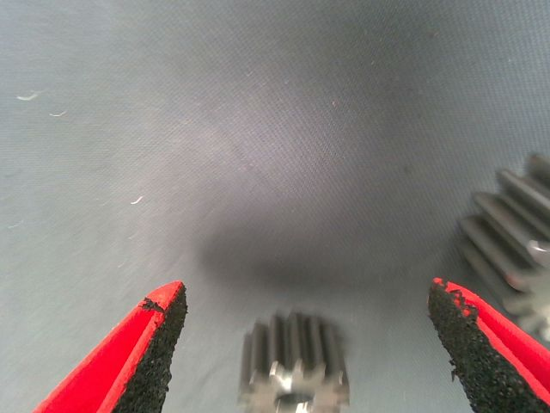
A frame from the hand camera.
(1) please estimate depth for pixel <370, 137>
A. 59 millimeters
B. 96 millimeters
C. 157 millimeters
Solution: B
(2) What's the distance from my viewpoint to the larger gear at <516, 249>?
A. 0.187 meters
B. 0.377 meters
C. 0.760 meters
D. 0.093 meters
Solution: D
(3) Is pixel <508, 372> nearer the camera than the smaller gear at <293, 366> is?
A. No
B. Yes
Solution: B
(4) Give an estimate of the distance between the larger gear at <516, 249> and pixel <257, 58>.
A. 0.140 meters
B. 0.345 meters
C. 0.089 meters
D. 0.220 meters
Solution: C
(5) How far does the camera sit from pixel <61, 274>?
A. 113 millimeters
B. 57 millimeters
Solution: A
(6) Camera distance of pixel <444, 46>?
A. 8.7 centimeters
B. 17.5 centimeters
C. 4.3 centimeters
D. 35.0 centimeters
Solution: A
